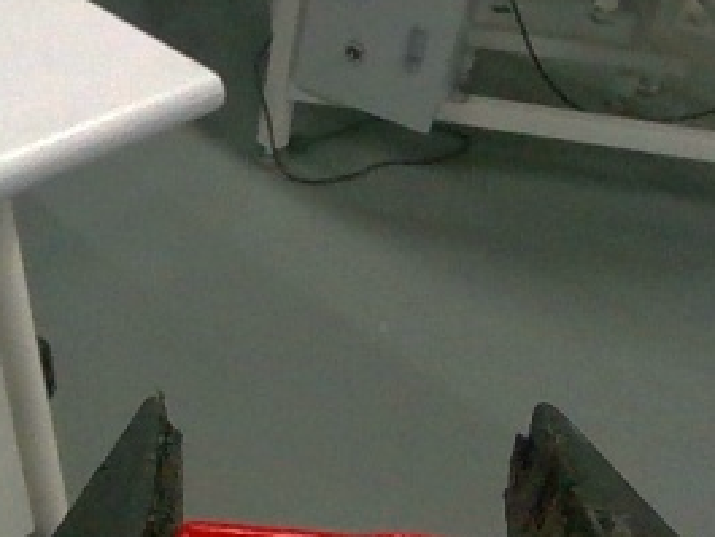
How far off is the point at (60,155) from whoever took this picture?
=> 57.0 cm
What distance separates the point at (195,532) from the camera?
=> 8.3 cm
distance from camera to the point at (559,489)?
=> 8.7 cm
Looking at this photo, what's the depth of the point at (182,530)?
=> 8.3 cm
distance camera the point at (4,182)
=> 54.6 cm
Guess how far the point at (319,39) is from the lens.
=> 179.9 cm
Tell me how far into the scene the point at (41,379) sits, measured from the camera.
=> 80.8 cm
